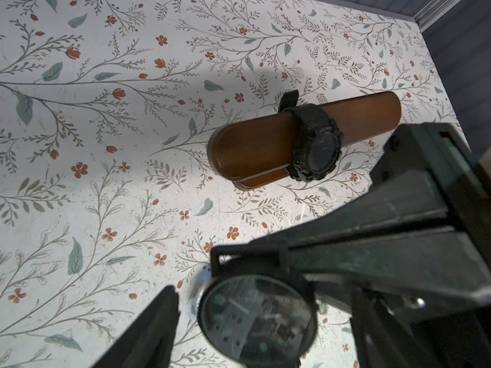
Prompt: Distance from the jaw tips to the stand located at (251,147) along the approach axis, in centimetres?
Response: Roughly 11.9 centimeters

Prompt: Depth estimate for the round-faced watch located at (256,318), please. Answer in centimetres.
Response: Roughly 8.2 centimeters

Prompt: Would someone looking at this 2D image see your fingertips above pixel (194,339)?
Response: Yes

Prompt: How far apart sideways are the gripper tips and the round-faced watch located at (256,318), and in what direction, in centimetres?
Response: Left 0.1 centimeters

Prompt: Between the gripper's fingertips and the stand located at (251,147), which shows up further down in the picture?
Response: The gripper's fingertips

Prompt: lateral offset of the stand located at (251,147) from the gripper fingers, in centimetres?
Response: Left 0.7 centimeters

